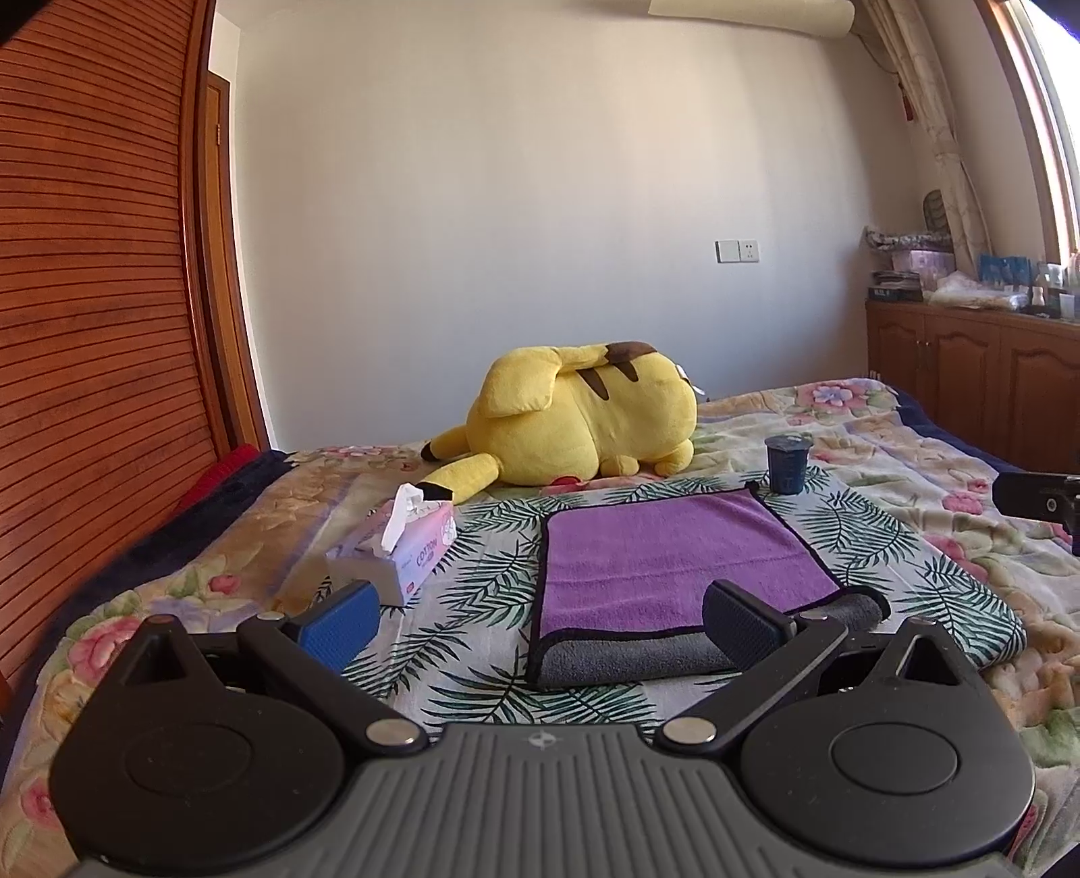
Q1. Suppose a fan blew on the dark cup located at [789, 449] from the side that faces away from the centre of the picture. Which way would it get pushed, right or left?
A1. left

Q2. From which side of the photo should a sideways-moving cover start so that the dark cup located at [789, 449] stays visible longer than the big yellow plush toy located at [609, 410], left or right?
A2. left

